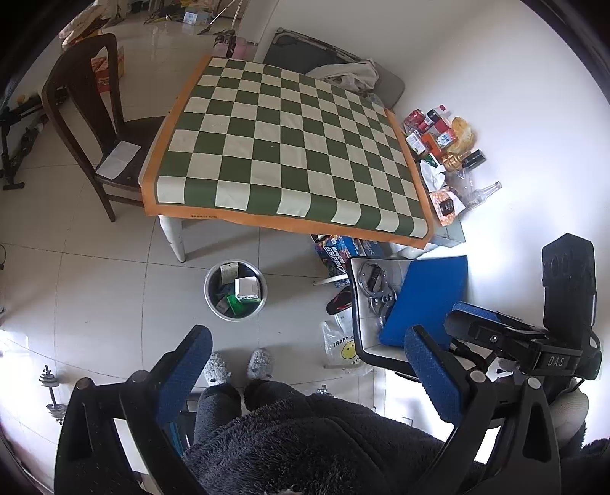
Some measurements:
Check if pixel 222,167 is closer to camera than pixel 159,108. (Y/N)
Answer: Y
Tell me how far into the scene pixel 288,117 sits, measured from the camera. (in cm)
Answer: 63.9 cm
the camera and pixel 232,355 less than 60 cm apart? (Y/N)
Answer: N
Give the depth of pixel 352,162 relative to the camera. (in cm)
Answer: 68.6 cm
